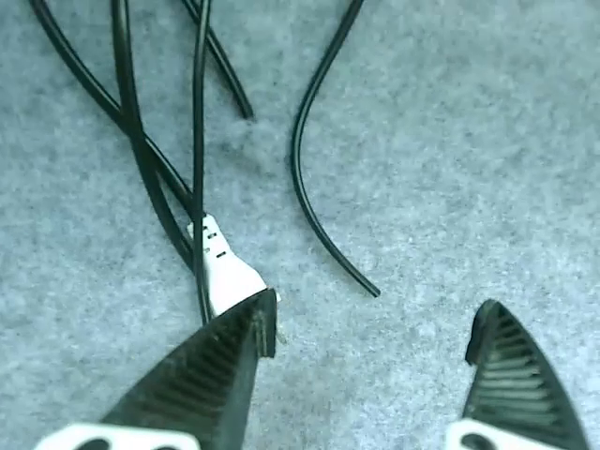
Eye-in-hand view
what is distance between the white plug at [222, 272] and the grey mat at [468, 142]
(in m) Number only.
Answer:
0.105
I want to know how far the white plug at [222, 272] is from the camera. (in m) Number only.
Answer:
0.151
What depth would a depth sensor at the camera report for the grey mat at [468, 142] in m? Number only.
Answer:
0.164
